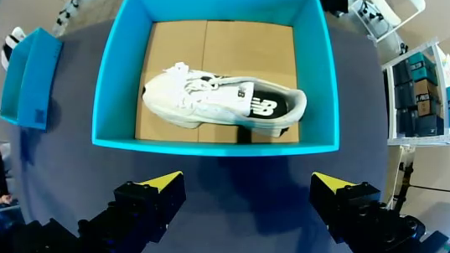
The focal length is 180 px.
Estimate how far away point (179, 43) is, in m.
0.360
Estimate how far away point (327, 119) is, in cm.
26.2
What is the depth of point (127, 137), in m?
0.291
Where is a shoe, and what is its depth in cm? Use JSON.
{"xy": [187, 97], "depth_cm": 26.4}
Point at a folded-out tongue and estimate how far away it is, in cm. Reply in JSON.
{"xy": [235, 97], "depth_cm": 25.7}
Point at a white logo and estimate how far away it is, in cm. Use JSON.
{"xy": [265, 106], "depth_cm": 32.1}
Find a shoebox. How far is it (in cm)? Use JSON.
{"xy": [224, 13], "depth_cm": 35.6}
